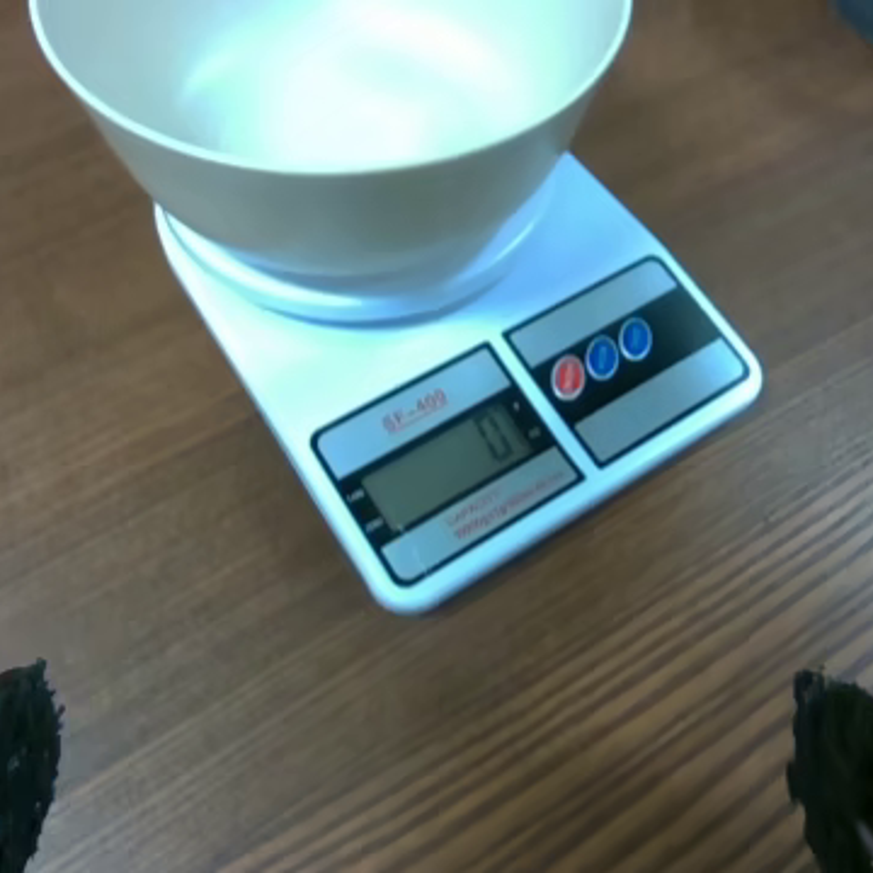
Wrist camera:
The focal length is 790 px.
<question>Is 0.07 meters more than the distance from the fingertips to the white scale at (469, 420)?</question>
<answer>no</answer>
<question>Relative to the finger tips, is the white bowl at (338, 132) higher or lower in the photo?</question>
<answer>higher</answer>
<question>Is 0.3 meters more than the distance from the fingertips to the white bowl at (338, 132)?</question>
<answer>yes</answer>
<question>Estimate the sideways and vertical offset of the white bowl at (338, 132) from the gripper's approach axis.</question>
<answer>left 0.036 meters, up 0.047 meters</answer>
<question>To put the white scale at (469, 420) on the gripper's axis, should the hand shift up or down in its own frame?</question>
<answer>down</answer>
